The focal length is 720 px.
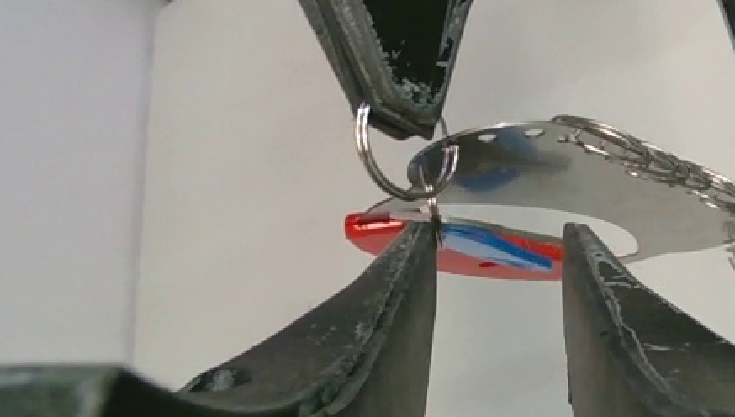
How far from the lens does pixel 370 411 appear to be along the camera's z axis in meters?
0.079

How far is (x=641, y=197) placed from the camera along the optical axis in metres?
0.173

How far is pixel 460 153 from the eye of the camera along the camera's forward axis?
151 mm

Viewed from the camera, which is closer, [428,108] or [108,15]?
[428,108]

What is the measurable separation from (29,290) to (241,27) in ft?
1.179

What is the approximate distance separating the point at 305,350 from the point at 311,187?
0.644 metres

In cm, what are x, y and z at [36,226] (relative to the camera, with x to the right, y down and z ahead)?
(-34.5, 1.6, 85.0)

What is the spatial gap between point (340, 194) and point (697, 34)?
0.355 m

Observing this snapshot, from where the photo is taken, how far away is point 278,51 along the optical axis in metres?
0.824

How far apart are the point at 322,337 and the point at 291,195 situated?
0.658m

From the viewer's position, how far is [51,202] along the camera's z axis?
86.9cm

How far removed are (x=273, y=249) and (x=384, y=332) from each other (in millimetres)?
662

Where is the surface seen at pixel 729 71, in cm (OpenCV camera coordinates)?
(24.5, -9.2, 45.2)

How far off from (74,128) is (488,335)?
594mm

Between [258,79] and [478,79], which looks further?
[258,79]

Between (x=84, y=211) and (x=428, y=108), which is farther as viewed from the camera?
(x=84, y=211)

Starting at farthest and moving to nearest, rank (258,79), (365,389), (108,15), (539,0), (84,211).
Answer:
(108,15) > (84,211) > (258,79) > (539,0) > (365,389)

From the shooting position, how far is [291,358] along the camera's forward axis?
8.4 cm

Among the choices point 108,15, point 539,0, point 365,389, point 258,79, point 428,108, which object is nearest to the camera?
point 365,389

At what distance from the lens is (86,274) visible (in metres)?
0.874

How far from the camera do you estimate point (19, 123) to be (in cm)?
86.7

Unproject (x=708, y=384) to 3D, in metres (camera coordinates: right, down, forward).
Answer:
(0.033, 0.018, 0.068)

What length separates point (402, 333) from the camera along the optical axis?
0.101 m
